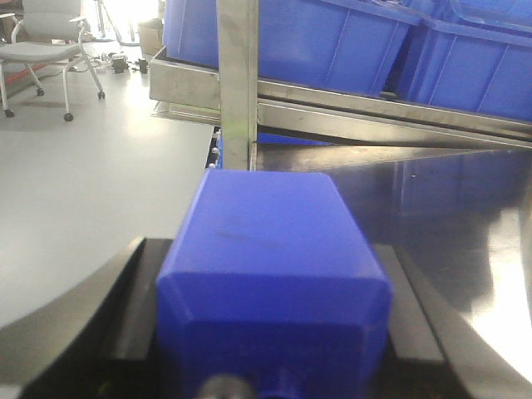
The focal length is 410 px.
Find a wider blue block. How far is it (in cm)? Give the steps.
Position in the image: (274, 288)
Edge pixels: (157, 284), (389, 284)
Size in pixels = 389 - 157 = 232 px
True size: about 4.1 cm
Depth = focal length * true size / size in pixels = 410 * 4.1 / 232 = 7.2 cm
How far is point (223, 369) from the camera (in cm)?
7.6
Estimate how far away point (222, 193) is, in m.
0.111
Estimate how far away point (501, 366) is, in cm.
6.9
